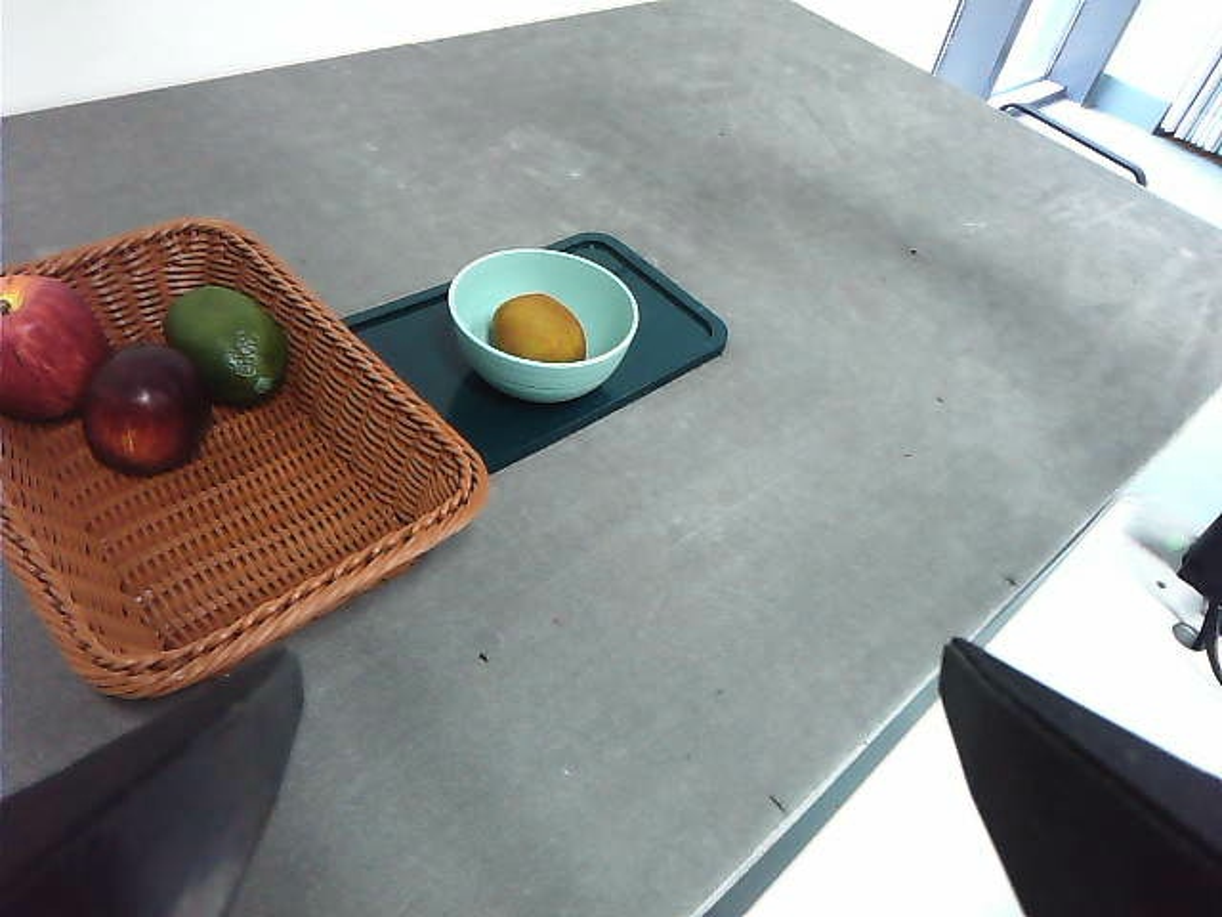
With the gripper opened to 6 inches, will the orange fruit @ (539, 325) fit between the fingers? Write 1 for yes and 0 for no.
1
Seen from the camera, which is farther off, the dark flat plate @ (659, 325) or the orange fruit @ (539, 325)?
dark flat plate
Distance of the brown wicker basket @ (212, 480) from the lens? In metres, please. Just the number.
0.471
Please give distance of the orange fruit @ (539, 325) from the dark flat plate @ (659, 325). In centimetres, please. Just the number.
12.4
